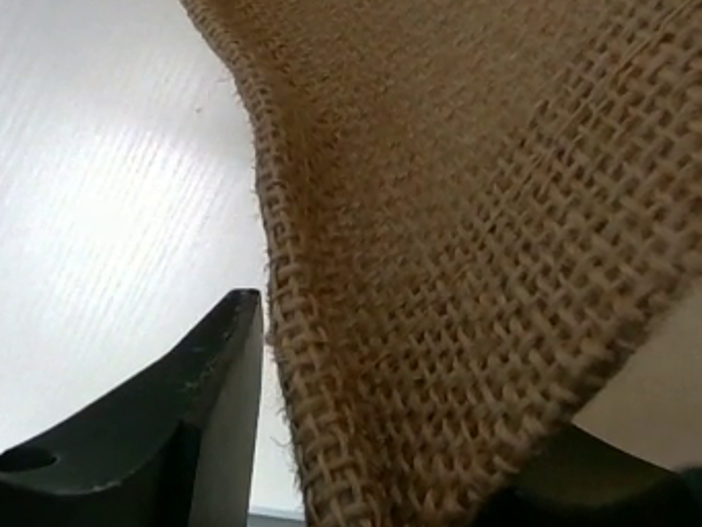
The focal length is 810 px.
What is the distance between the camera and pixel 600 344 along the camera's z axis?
6.7 centimetres

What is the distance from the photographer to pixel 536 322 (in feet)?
0.24

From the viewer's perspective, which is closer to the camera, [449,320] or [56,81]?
[449,320]

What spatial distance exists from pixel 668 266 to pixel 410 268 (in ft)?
0.09

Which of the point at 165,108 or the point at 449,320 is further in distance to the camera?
the point at 165,108

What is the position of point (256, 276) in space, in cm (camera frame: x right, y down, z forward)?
(-4.0, 0.5, 34.1)

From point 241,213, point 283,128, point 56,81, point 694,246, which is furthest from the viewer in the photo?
point 241,213

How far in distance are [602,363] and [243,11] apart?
90 millimetres

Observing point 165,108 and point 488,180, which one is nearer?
point 488,180

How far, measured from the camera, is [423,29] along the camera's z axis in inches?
3.97

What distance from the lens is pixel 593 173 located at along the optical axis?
7.5 centimetres

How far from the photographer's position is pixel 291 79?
0.11 meters

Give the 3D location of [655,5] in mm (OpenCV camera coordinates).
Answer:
(29, -25, 77)

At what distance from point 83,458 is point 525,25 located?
64 millimetres

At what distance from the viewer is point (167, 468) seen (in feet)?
0.23

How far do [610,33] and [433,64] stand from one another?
2.3 cm

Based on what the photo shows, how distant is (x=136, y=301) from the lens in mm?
323

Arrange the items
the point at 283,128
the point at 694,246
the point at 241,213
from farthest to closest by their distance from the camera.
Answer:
the point at 241,213 → the point at 283,128 → the point at 694,246

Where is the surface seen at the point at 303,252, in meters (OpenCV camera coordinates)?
(-0.005, -0.001, 0.089)

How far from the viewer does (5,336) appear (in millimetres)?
304

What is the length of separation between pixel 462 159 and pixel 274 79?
35 mm

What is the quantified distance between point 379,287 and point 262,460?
0.32 m

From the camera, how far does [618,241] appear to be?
2.78 inches
